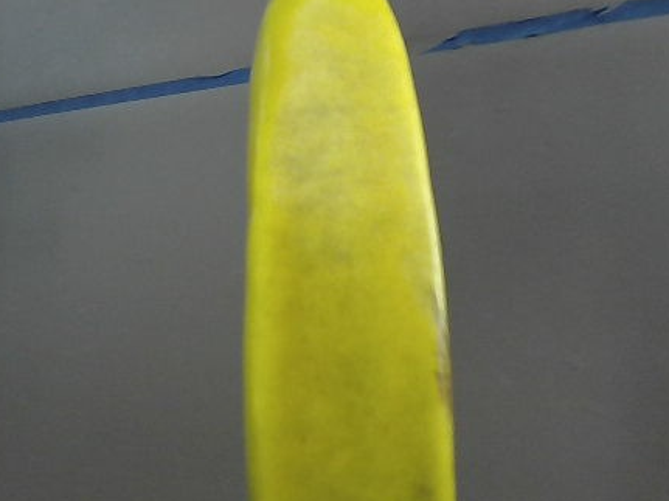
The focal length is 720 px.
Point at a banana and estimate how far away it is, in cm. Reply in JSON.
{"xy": [350, 452], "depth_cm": 10.8}
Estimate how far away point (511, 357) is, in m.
0.335
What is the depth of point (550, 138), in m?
0.347
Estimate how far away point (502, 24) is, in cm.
37.2
